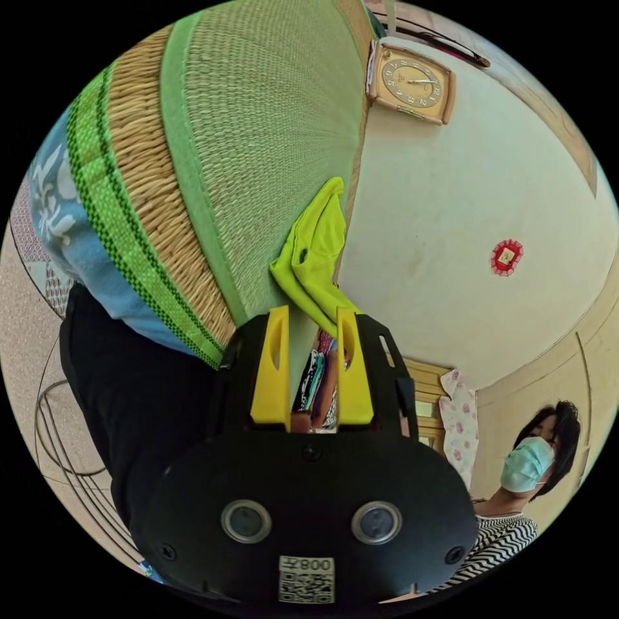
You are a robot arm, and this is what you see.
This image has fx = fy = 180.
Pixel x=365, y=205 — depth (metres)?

1.015 m

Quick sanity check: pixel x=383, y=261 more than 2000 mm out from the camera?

Nope

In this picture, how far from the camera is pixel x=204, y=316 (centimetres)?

11.5 cm

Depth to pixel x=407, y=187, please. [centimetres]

83.1 cm

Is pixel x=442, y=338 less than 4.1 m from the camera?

Yep

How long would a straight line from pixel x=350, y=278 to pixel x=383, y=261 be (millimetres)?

334 mm

